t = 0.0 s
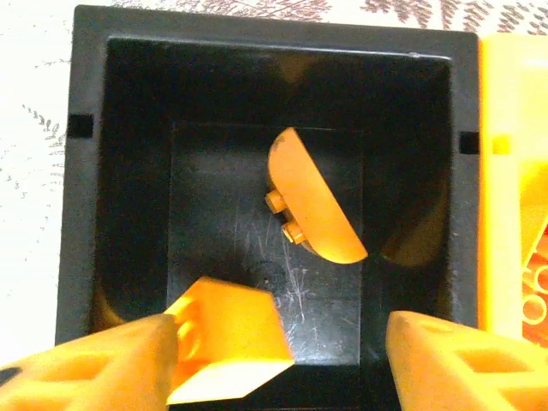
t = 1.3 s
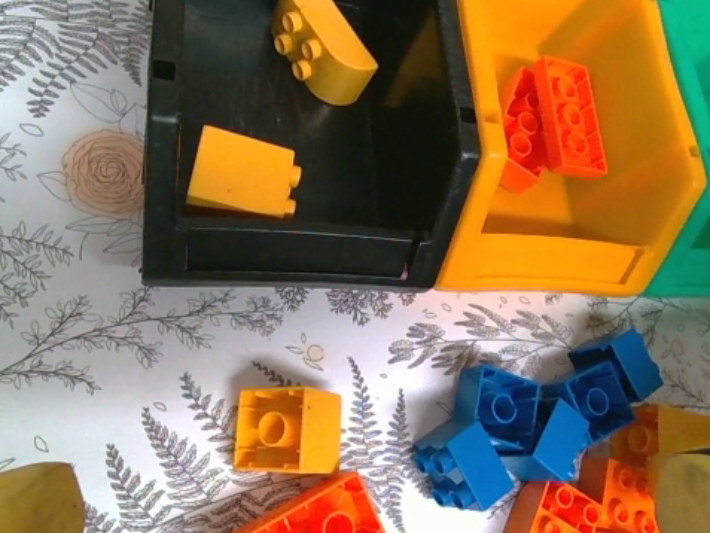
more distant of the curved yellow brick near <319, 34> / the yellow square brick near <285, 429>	the curved yellow brick
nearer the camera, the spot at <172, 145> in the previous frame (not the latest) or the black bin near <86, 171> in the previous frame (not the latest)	the black bin near <86, 171> in the previous frame (not the latest)
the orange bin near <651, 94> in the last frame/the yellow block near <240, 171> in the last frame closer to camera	the yellow block
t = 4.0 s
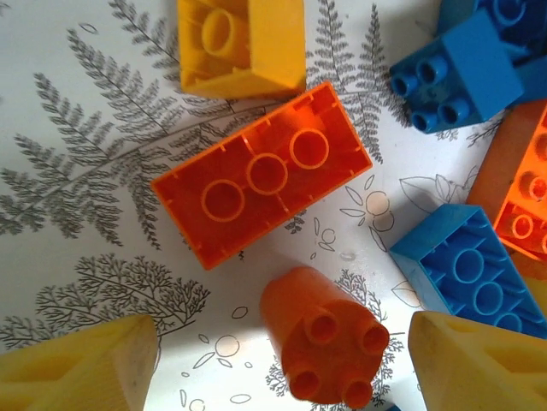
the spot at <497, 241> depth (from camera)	12.2 centimeters
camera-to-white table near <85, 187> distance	11.3 centimeters
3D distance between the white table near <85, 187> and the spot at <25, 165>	2.0 centimeters
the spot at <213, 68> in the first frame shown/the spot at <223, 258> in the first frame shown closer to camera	the spot at <213, 68> in the first frame shown
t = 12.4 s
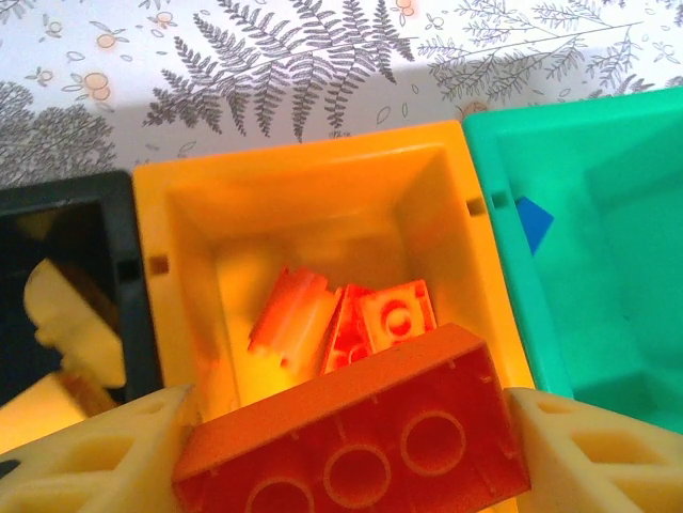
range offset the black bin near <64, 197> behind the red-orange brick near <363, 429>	6.1 centimeters
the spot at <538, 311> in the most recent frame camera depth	14.7 centimeters
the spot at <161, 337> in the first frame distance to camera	8.3 centimeters
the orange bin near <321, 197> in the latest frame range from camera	17.4 centimeters
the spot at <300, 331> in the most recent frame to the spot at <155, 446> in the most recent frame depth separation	11.7 centimeters
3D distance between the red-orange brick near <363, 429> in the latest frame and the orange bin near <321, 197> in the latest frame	11.7 centimeters
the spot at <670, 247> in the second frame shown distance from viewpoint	28.0 centimeters
